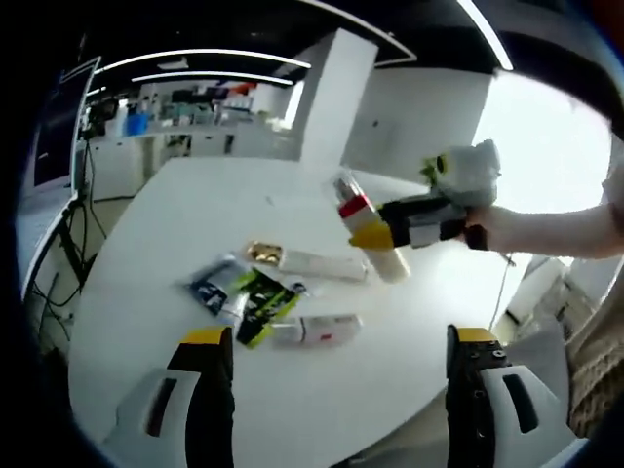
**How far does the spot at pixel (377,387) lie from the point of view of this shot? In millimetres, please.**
207 mm

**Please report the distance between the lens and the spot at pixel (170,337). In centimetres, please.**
17.8 cm

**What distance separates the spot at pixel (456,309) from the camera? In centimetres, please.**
37.2 cm

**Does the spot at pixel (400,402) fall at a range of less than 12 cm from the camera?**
No

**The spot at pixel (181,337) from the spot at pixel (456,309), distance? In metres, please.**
0.496 m

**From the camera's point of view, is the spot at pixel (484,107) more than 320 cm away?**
No

